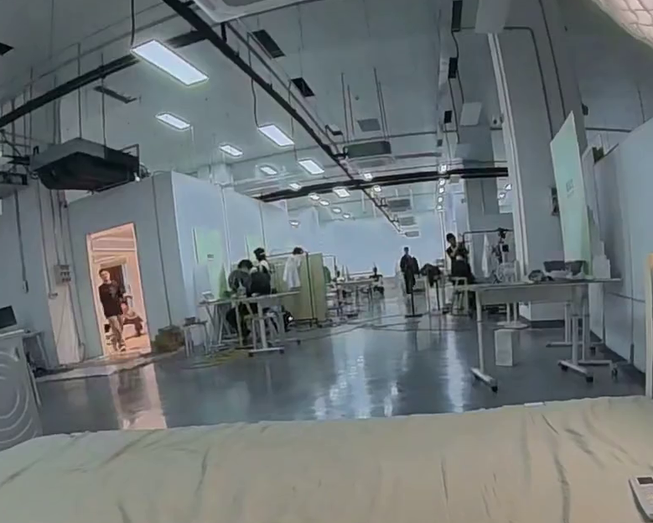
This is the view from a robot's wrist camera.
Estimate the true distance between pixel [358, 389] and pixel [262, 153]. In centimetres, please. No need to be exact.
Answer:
553 centimetres.
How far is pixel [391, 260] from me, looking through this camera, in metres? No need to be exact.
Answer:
7.56 metres.
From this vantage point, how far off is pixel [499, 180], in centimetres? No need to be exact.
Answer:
739 centimetres.
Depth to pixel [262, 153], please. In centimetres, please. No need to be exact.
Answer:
811 centimetres.
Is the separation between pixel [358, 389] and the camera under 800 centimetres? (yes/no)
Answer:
Yes.
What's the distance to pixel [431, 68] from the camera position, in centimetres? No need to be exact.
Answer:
790 centimetres.
